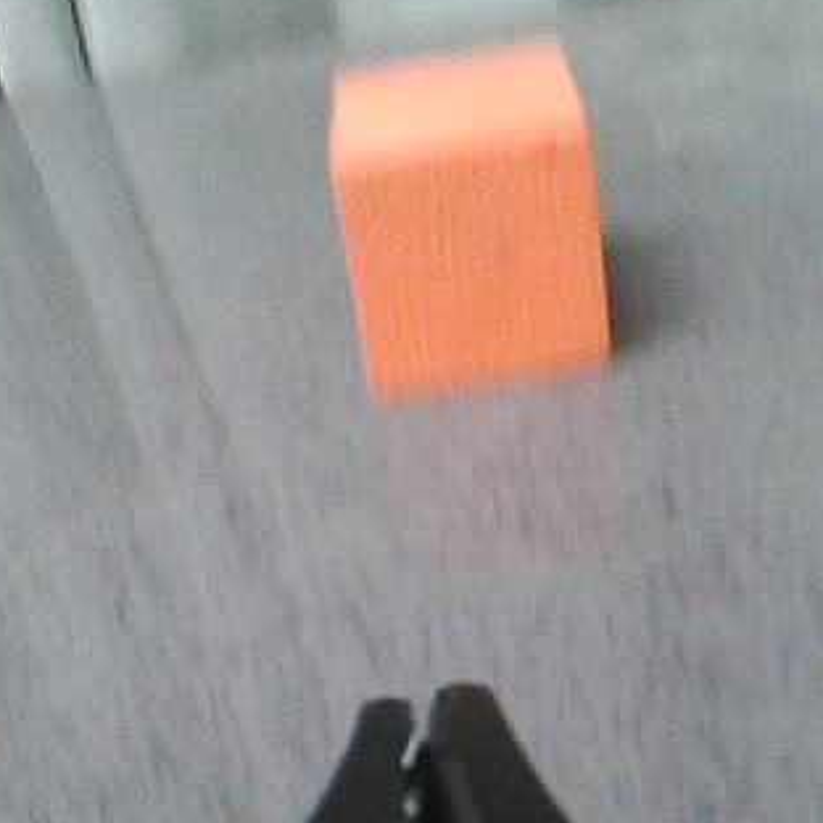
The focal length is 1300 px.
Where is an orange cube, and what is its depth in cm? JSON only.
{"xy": [470, 214], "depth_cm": 30.1}
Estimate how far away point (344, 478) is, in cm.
29.5
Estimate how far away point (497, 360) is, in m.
0.320
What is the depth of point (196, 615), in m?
0.257
